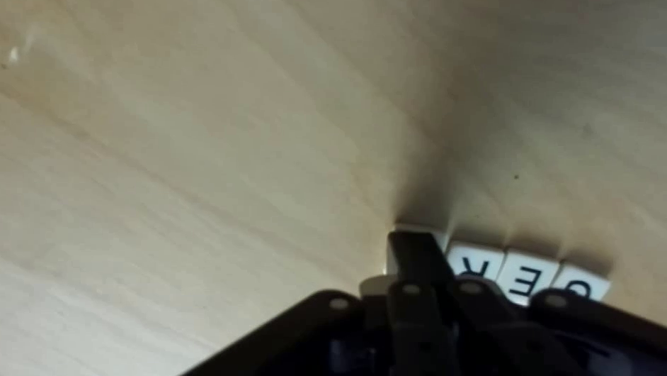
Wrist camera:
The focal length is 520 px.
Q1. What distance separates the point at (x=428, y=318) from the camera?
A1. approx. 11.2 cm

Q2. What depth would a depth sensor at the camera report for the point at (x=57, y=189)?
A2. approx. 16.2 cm

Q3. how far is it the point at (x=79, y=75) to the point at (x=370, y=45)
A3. approx. 8.4 cm

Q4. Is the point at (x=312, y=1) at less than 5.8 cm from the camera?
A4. no

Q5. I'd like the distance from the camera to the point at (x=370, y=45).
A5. approx. 14.9 cm

